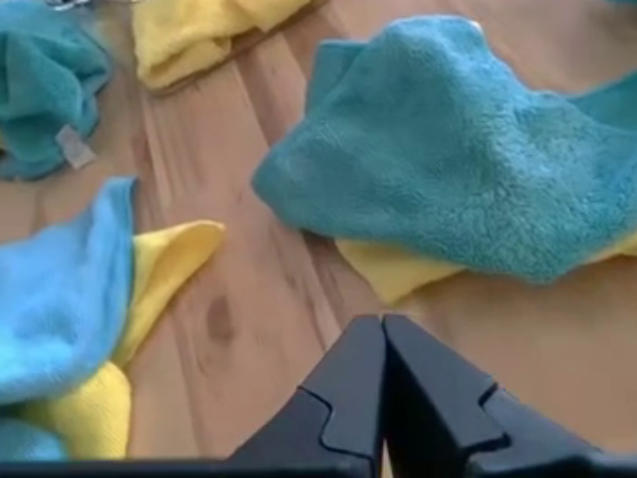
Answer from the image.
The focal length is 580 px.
Operator: Could you estimate how far the point at column 517, row 6 is from the camera in mm?
Robot: In camera coordinates, the point at column 517, row 6 has a depth of 376 millimeters.
Operator: What is the depth value of the point at column 208, row 475 in mm?
Robot: The camera is separated from the point at column 208, row 475 by 35 millimeters.
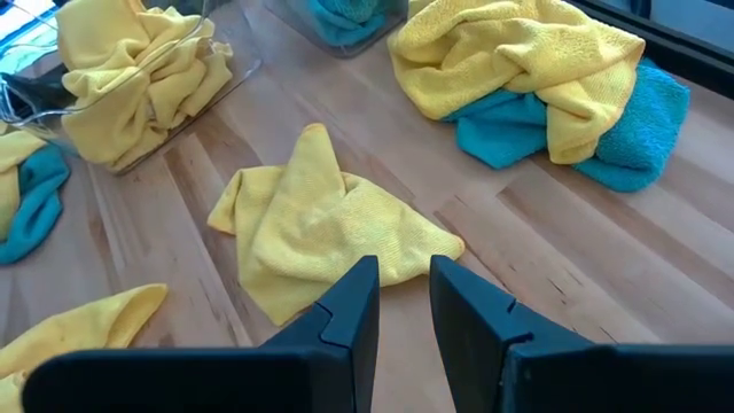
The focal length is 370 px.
Operator: Could you estimate how far the point at column 43, row 82 is from the camera in mm?
Robot: In camera coordinates, the point at column 43, row 82 has a depth of 504 millimeters.
Operator: What is the depth value of the point at column 315, row 56 in mm?
Robot: The camera is separated from the point at column 315, row 56 by 441 millimeters.
